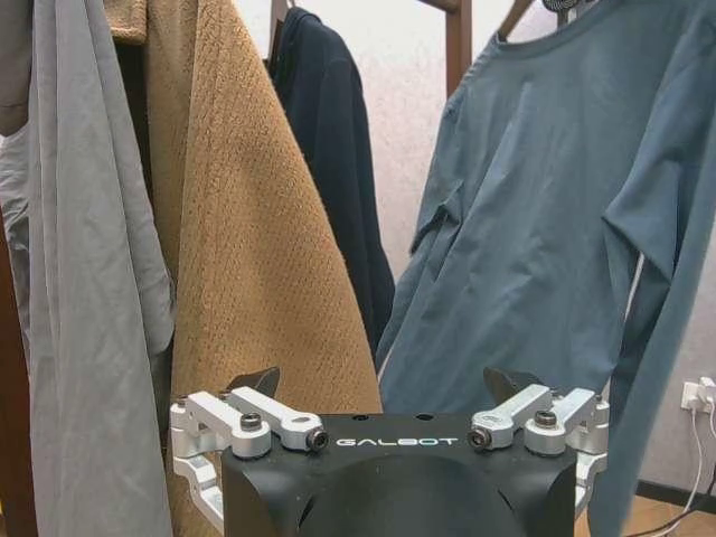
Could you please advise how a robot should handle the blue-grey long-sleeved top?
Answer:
Grip the soft fabric gently and avoid pulling hard, so that it doesn't stretch or slip off its hanger.
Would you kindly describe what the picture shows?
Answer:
A black and white robot gripper is in front of several hanging garments, including grey, tan, dark navy and blue-grey ones, with a pale wall behind them.
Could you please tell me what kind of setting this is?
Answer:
Indoors, by a clothes rack
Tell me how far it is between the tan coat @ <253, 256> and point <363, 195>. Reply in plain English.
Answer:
Around 18.0 cm.
